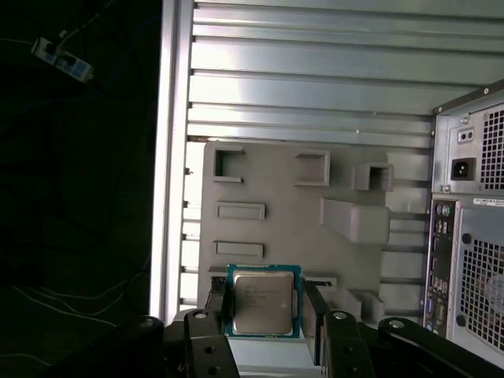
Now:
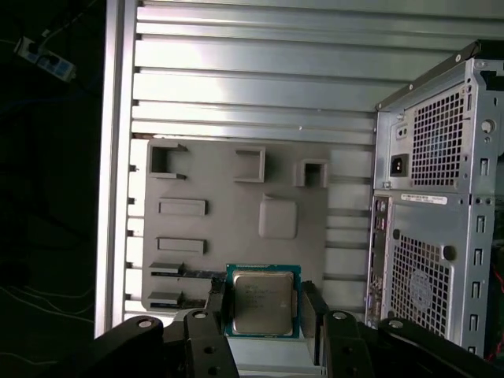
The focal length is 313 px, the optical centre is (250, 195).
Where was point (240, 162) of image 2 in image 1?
[300, 166]
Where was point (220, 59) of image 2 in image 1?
[276, 61]
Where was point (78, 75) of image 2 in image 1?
[95, 75]
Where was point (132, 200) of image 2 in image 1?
[186, 203]
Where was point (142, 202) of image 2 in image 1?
[197, 206]
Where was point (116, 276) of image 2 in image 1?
[170, 279]
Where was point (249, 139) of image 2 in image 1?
[304, 142]
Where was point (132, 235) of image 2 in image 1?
[186, 238]
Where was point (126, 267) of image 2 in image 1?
[180, 271]
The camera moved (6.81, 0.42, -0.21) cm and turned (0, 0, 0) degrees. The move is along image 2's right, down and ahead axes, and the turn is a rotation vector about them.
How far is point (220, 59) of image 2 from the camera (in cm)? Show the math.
Match in image 1: (276, 61)
Lens distortion: small
Corrected for the turn = (276, 61) rotated by (0, 0, 0) degrees = (276, 61)
Disparity in x = 276 - 220 = 56 px
Pixels from centre = 276 - 250 = 26 px
Depth = (focal length × move right - pixels from centre × move ahead) / disparity = (313 × 6.81 - 26 × (-0.21)) / 56 = (2131.53 - (-5.46)) / 56 = 2136.99 / 56 = 38.2 cm
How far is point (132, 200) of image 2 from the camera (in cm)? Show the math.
Match in image 1: (186, 203)
Lens distortion: small
Corrected for the turn = (186, 203) rotated by (0, 0, 0) degrees = (186, 203)
Disparity in x = 186 - 132 = 54 px
Pixels from centre = 186 - 250 = -64 px
Depth = (focal length × move right - pixels from centre × move ahead) / disparity = (313 × 6.81 - (-64) × (-0.21)) / 54 = (2131.53 - 13.44) / 54 = 2118.09 / 54 = 39.2 cm
